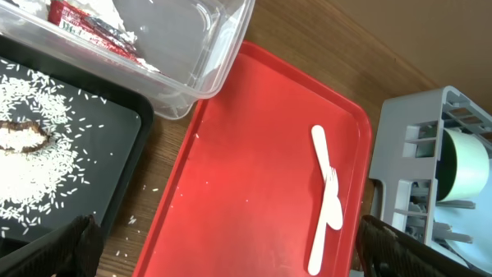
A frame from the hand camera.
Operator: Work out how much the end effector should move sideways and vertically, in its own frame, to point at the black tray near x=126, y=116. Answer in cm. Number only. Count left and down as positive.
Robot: [12.3, 4.7]
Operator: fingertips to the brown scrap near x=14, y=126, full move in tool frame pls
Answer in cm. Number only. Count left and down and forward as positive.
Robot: [20.4, 3.0, 15.6]
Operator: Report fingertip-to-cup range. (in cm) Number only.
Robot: 41.3
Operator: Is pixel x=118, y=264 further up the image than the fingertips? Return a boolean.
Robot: False
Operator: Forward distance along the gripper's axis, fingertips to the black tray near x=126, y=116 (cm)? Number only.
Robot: 22.2
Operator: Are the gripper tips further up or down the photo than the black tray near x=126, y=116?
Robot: Down
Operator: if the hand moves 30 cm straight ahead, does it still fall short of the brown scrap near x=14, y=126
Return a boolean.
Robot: False
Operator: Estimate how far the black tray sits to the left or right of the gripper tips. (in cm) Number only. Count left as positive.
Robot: 12.3
